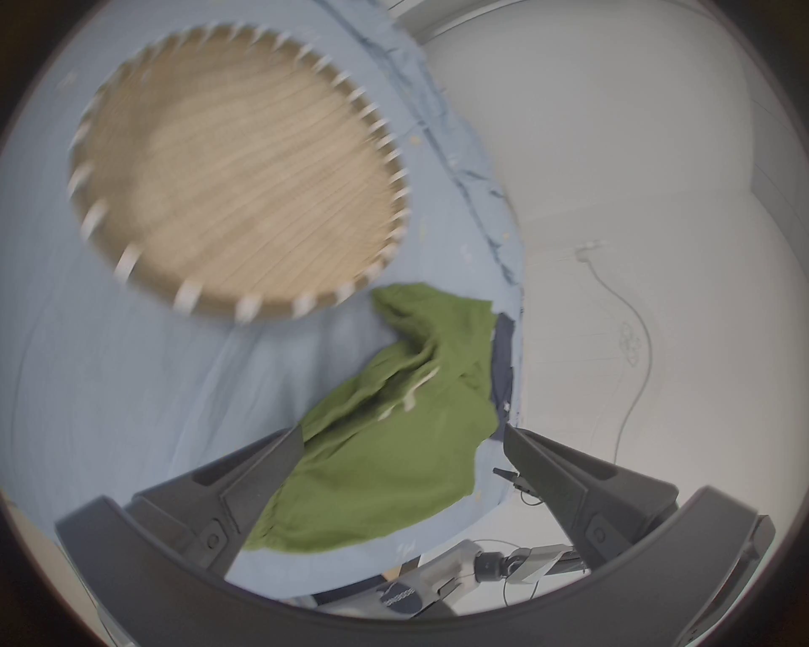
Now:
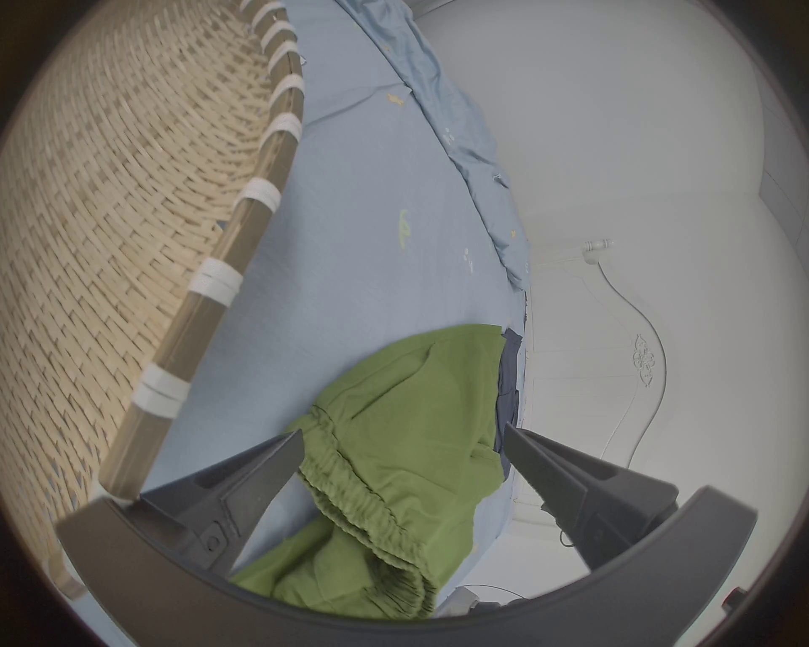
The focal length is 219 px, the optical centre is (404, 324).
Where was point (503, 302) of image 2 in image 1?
[497, 291]
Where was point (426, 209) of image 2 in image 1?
[436, 217]
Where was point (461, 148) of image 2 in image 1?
[461, 170]
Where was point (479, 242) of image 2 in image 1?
[476, 242]
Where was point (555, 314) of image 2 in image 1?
[549, 307]
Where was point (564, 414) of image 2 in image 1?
[557, 393]
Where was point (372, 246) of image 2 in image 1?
[407, 237]
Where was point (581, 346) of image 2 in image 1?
[571, 335]
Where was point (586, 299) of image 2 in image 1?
[576, 293]
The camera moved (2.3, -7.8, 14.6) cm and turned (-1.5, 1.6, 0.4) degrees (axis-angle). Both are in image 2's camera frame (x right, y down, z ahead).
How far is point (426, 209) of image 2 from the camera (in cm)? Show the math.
In image 1: (436, 217)
Lens distortion: too large to triangulate
Estimated depth ≈ 27.9 cm
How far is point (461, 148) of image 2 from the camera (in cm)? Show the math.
In image 1: (461, 170)
Lens distortion: too large to triangulate
Estimated depth ≈ 39.3 cm
